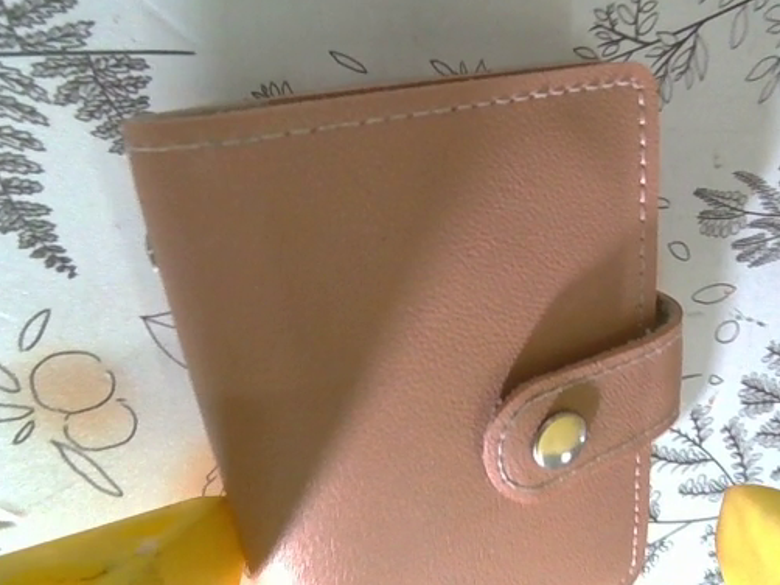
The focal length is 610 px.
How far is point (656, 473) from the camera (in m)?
0.143
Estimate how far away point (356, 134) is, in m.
0.071
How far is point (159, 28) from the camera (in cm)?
7.9
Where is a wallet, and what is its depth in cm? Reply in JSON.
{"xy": [429, 336], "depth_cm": 8.3}
